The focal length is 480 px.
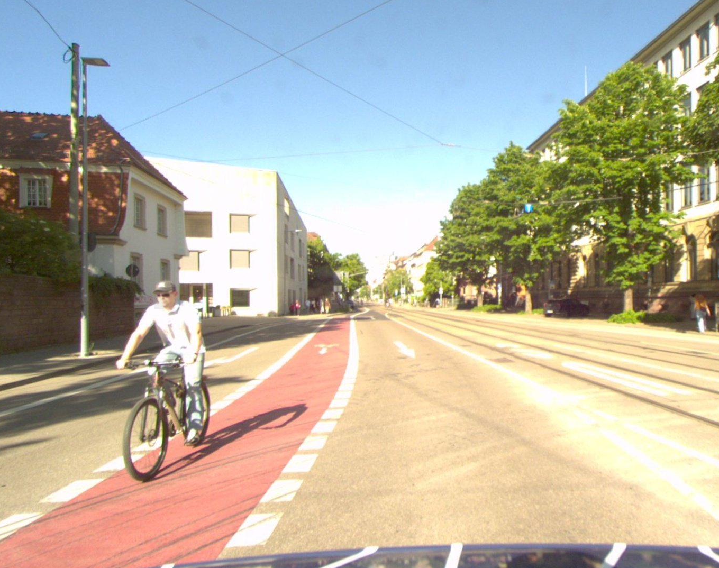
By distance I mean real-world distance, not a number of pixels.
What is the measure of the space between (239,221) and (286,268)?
620 centimetres

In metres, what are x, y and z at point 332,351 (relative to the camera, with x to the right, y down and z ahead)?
(-0.66, 2.20, 16.04)

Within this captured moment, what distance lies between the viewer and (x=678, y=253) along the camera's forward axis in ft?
92.9

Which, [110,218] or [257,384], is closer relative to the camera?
[257,384]

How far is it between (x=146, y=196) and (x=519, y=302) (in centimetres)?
4790

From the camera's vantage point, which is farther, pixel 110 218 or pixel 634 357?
pixel 110 218

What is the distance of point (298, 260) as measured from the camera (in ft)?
206

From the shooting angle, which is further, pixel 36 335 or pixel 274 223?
pixel 274 223

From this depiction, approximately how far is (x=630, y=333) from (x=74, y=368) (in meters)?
20.1

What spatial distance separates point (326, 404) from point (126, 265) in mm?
20884

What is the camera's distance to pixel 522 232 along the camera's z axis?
4127cm

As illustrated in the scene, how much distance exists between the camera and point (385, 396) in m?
8.56

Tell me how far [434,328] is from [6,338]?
16.6 metres

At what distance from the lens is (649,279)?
26598 millimetres

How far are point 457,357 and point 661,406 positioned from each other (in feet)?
22.7

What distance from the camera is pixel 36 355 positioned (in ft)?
56.6

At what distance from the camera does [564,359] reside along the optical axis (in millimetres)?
11744

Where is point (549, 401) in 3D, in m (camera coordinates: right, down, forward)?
(3.09, 1.88, 7.20)

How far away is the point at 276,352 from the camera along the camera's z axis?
55.0 feet

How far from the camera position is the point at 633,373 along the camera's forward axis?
30.3ft

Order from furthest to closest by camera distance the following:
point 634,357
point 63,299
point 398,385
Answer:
point 63,299 → point 634,357 → point 398,385

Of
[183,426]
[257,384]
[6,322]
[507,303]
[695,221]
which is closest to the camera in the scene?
[183,426]

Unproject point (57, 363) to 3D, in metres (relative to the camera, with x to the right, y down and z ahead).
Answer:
(-7.96, 2.23, 15.20)
